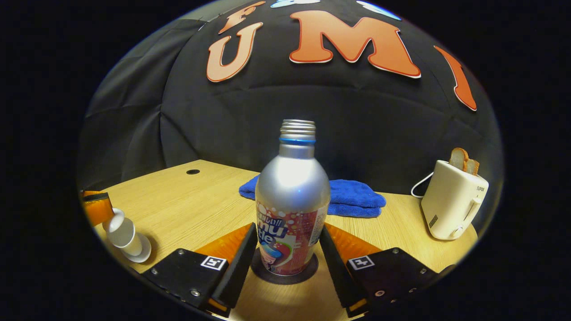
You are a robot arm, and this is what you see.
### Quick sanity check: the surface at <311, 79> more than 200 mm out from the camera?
yes

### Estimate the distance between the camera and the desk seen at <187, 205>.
244 mm

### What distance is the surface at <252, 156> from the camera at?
475 mm

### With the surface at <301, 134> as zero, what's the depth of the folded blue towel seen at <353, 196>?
190 mm

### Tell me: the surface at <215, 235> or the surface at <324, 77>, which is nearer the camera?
the surface at <215, 235>

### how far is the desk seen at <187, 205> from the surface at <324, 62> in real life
503 mm

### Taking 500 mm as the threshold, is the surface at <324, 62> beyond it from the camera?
no

